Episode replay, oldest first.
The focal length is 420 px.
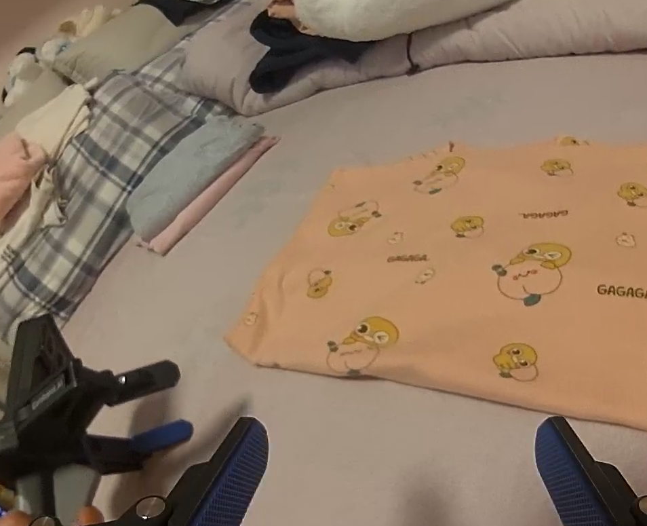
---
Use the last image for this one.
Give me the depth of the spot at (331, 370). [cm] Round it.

~22 cm.

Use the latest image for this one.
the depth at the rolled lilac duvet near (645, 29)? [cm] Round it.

~28 cm.

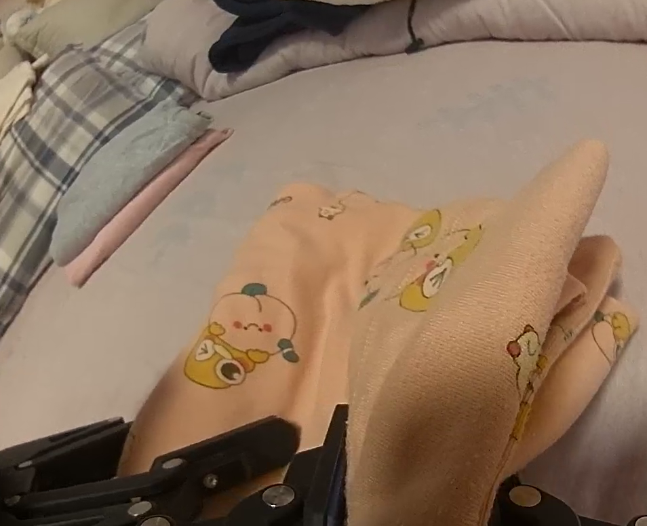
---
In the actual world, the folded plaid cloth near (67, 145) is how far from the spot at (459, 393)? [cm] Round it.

~65 cm.

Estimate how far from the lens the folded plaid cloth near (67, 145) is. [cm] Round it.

~53 cm.

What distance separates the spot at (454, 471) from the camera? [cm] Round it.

~6 cm.

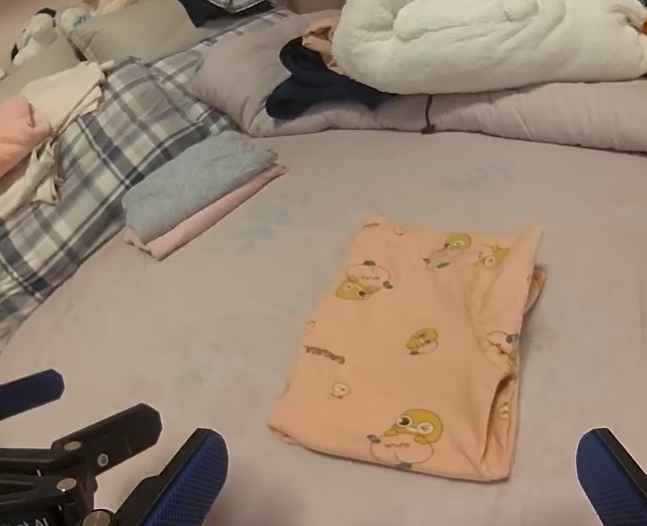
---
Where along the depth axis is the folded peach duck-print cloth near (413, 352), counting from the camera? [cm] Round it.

~26 cm.

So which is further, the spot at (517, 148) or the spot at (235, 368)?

The spot at (517, 148).

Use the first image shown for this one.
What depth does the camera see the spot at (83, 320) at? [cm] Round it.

~57 cm.

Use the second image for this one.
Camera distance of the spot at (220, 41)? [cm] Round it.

~49 cm.

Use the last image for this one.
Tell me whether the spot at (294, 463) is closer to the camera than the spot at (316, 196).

Yes.

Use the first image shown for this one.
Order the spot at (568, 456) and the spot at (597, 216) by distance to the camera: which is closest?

The spot at (568, 456).

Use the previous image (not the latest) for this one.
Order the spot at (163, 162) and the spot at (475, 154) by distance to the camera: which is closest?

The spot at (475, 154).

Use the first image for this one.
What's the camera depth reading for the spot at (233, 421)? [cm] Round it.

~25 cm.

